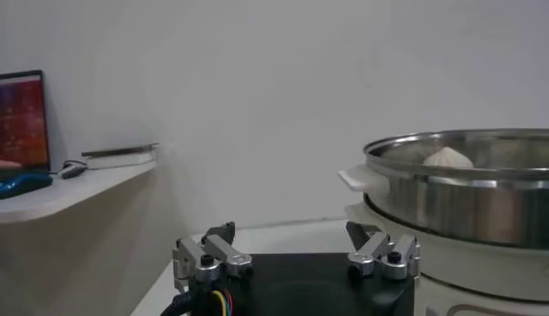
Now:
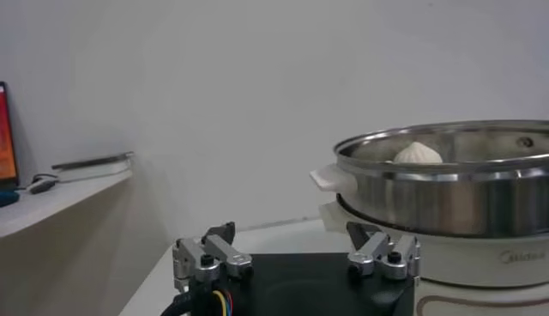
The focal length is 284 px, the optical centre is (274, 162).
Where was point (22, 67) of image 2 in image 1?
[59, 57]
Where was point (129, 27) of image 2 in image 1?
[161, 21]
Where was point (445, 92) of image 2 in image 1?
[476, 98]
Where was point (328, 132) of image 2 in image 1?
[353, 134]
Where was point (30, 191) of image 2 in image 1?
[61, 176]
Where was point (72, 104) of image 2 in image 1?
[103, 94]
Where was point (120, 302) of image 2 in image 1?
[137, 290]
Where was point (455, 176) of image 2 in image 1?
[494, 182]
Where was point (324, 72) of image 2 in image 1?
[352, 73]
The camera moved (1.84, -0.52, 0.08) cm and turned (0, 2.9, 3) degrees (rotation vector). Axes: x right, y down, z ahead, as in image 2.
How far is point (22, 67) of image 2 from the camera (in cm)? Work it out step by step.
In image 1: (59, 57)
Lens distortion: small
With the camera's turn undone = (59, 57) rotated by (0, -2.9, -3) degrees = (30, 65)
Shift in x = 30 - 22 = 8 px, too small to triangulate
Depth by eye ≈ 66.8 cm
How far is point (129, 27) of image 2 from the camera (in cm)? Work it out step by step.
In image 1: (161, 21)
Lens distortion: small
With the camera's turn undone = (161, 21) rotated by (0, -2.9, -3) degrees = (137, 24)
Shift in x = 137 - 129 = 8 px, too small to triangulate
Depth by eye ≈ 65.0 cm
